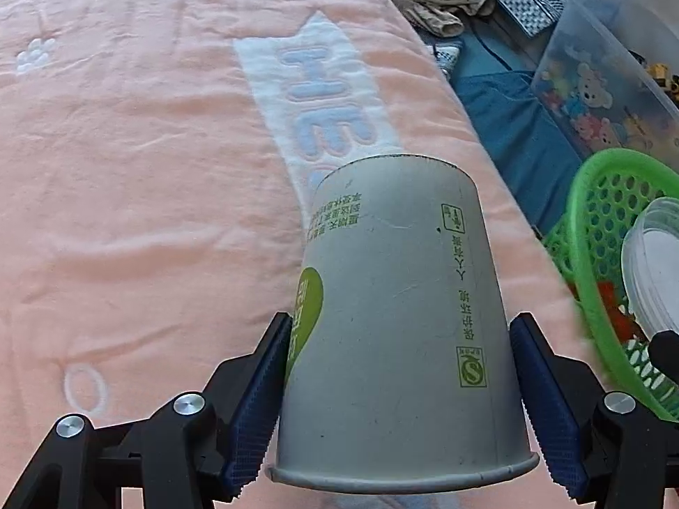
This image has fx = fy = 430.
[request] For my lab report, what is the width of the inverted paper cup in cm? A rough figure will do. Don't use digits.
[reply] Five centimetres.
[request] Could you work out the distance between the inverted paper cup at (395,331) and the pink blanket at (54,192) in cm? A rough figure will do. Don't use digits.
[reply] Twenty-three centimetres.
[request] At what distance from the camera does the inverted paper cup appear in cm? A rough figure will do. Don't use digits.
[reply] Nine centimetres.
